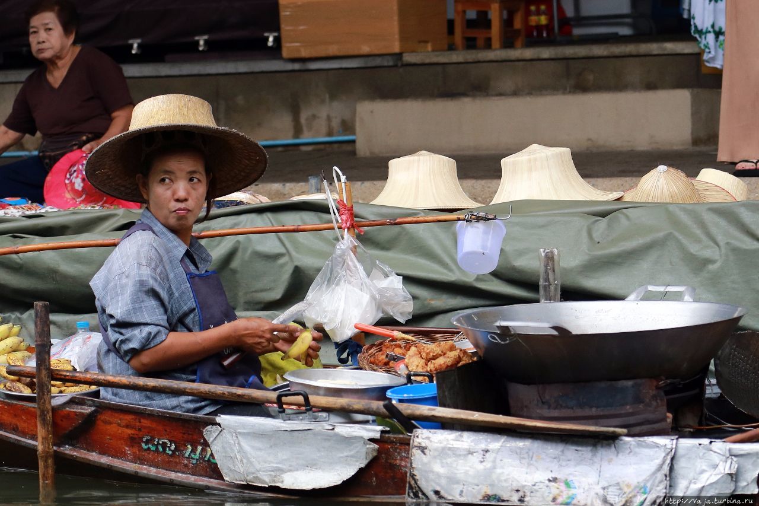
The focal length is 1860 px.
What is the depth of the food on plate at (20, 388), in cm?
675.4
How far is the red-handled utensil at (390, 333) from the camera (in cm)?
679.9
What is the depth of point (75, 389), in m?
7.086
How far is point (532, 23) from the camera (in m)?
18.156
